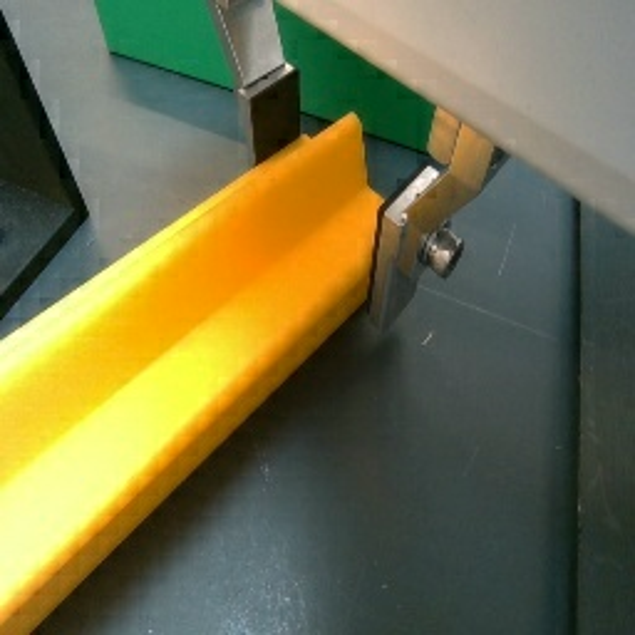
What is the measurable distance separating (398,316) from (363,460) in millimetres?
47

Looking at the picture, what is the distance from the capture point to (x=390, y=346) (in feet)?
0.48

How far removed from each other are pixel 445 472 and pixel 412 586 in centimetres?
2.8

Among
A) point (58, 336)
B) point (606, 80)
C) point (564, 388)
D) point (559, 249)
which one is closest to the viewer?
point (606, 80)

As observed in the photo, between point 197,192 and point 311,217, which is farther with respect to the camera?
point 197,192

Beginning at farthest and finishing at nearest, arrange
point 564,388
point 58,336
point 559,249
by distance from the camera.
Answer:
1. point 559,249
2. point 564,388
3. point 58,336

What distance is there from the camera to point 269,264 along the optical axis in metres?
0.14

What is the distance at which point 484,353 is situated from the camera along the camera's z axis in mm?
143

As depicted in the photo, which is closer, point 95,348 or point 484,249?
point 95,348

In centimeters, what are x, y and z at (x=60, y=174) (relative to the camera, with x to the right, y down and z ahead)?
(-10.6, -4.5, 16.2)

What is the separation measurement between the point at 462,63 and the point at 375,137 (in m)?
0.15

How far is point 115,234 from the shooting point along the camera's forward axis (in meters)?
0.17

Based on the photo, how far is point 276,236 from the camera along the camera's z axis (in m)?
0.14

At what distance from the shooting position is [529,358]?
142 mm

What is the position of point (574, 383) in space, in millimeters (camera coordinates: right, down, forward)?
(95, 18, 137)

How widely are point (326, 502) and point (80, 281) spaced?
12.3 centimetres

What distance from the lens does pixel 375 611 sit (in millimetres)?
105

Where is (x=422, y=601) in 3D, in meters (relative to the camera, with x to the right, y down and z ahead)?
(0.031, 0.059, 0.106)

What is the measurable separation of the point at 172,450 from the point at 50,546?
34mm

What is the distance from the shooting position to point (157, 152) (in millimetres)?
204

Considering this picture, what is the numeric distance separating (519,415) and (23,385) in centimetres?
15.2

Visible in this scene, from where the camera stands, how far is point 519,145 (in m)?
0.06
